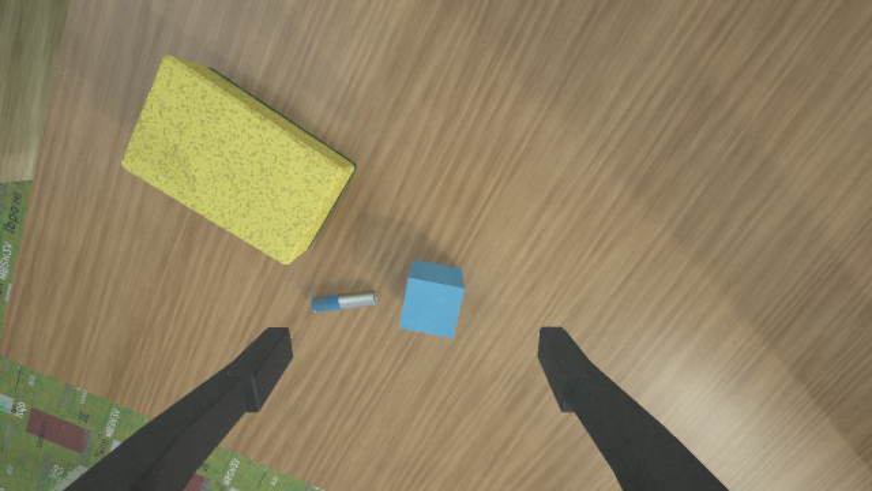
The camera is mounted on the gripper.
How far forward must the end effector still travel before its fingertips draw level with the cube seen at (432, 299)? Report lengths in centimetres. No need to be exact. Write numbers in words.
Seven centimetres
How deep is the battery seen at (344, 300) relative to the fingertips, in the gripper's pointing direction? Report lengths in centimetres. No need to be exact. Write numbers in words.
Nine centimetres
How far away is the sponge seen at (235, 160) from the hand's fingertips? Report lengths in centimetres. No need to be exact. Write numbers in words.
Fourteen centimetres
the 3d offset from hand to the spot at pixel (353, 100) in hand frame
Report lengths in centimetres. No need to be exact. Write numbers in words.
Four centimetres to the left, then ten centimetres up, then ten centimetres forward
offset fingertips→the spot at pixel (551, 162), gripper frame, all three axes
Report lengths in centimetres. No need to be exact. Write numbers in words.
Eight centimetres to the right, then six centimetres up, then ten centimetres forward
